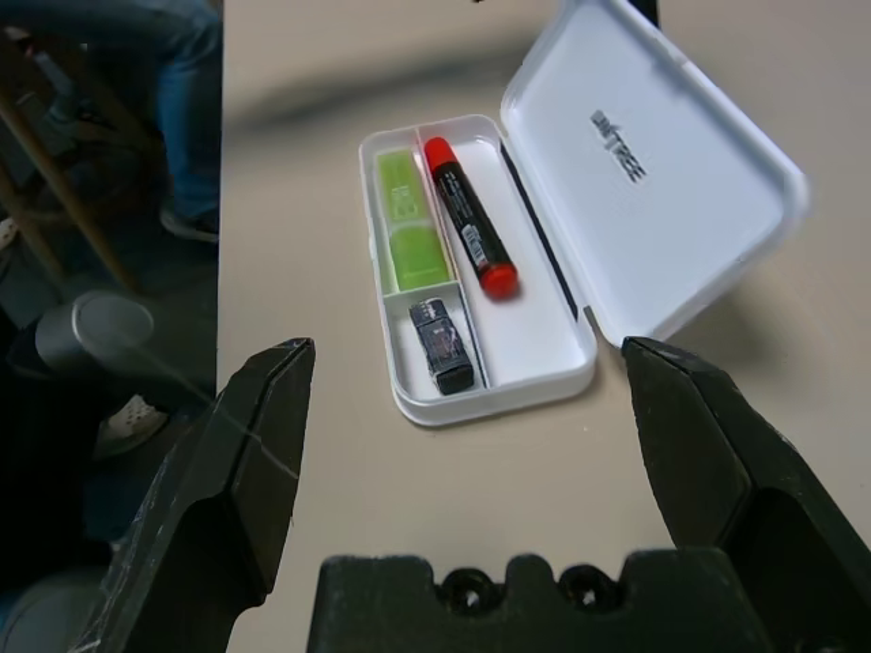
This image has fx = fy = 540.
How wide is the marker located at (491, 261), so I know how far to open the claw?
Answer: 17 mm
